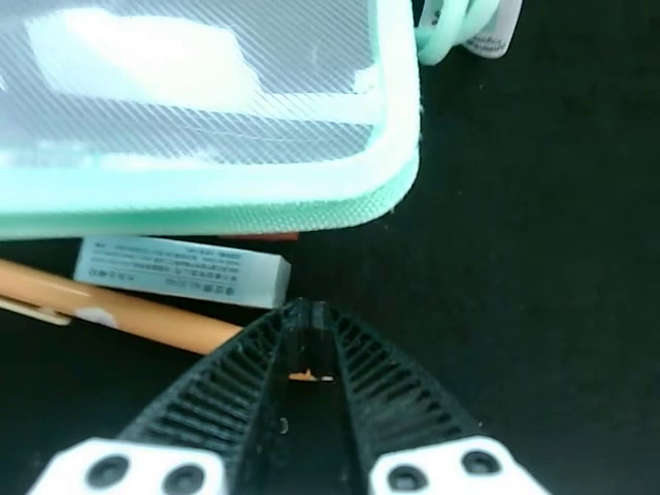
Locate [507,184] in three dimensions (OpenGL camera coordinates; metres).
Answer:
(0.059, 0.018, -0.152)

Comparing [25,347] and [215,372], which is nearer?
[215,372]

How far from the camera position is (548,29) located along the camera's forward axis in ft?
0.552

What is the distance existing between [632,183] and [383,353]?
0.108m

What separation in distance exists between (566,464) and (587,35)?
14.3 centimetres

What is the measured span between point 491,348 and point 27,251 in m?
0.154

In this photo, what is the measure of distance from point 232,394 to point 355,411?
2.5 centimetres

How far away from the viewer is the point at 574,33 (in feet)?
0.548

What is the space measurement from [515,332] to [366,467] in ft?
0.271

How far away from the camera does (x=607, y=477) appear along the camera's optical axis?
0.433 feet

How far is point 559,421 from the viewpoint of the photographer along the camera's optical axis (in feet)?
0.445

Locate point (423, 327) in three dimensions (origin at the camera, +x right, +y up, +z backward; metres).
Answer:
(0.030, -0.027, -0.144)

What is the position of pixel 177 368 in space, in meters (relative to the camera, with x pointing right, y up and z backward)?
(-0.047, -0.040, -0.148)

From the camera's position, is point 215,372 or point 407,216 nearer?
point 215,372

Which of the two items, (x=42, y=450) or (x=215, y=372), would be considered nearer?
(x=215, y=372)

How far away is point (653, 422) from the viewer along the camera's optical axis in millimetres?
134

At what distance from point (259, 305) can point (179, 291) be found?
24 millimetres

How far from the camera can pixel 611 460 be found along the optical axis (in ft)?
0.435

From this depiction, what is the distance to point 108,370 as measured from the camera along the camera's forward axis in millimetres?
148

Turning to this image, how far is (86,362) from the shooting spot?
14.9 centimetres

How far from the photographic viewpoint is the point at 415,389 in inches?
3.77
